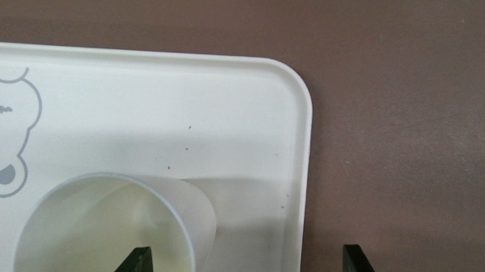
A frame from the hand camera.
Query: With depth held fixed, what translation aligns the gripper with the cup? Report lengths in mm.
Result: left: 86 millimetres / up: 11 millimetres
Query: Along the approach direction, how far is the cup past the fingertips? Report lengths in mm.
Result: 9 millimetres
